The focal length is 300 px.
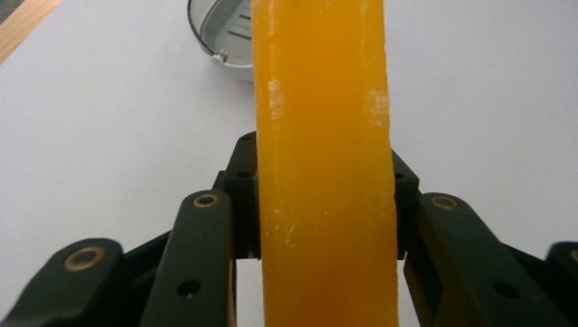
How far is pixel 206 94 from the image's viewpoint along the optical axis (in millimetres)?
251

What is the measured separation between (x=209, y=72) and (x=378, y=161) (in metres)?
0.216

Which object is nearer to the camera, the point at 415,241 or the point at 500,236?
the point at 415,241

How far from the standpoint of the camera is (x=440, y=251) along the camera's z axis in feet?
0.205

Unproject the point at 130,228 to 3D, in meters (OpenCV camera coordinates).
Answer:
(-0.125, 0.051, 0.231)

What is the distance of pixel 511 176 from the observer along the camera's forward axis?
8.47 inches

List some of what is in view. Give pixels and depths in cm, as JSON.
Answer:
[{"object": "soap", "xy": [325, 170], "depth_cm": 7.4}]

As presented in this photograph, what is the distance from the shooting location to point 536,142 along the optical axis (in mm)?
219

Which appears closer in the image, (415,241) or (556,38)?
(415,241)

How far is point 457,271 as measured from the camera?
5.5 cm

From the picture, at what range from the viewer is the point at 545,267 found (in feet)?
0.204

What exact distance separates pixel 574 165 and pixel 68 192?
391mm

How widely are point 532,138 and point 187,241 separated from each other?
0.260 m

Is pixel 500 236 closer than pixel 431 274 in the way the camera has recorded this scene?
No

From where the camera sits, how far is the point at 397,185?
8.2 centimetres

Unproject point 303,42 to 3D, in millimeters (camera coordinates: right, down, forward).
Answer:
(4, -31, 75)

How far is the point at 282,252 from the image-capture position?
0.074 metres
